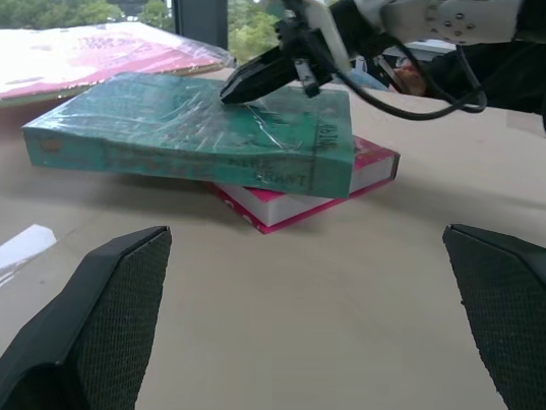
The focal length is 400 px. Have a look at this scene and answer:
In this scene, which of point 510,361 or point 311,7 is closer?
point 510,361

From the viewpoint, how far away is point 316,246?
0.284 metres

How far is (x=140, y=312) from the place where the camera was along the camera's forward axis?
8.1cm

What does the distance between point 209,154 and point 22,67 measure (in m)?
0.287

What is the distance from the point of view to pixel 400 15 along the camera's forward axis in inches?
11.41

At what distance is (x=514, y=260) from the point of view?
7.4 cm

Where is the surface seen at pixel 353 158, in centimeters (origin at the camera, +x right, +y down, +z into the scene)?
(5.5, -3.2, 27.2)

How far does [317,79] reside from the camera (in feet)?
1.003

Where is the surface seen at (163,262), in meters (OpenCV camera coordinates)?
(-0.027, 0.014, 0.098)

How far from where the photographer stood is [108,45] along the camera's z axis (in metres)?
0.513

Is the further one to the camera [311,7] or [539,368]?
[311,7]

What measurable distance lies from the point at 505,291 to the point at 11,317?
0.238 m

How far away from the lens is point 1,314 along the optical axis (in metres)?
0.216

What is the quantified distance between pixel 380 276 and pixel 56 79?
1.159 ft

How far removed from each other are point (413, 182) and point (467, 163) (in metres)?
0.087

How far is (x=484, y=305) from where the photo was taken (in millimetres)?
85

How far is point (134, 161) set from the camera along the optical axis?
283mm

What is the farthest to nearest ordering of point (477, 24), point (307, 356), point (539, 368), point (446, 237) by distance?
point (477, 24) → point (307, 356) → point (446, 237) → point (539, 368)

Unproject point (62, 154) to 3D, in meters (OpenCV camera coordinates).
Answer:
(-0.153, -0.037, 0.290)

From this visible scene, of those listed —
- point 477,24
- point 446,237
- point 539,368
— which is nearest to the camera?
point 539,368

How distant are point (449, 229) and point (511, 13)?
0.237 m

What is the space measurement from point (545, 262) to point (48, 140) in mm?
307

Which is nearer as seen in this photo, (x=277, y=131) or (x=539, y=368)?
(x=539, y=368)
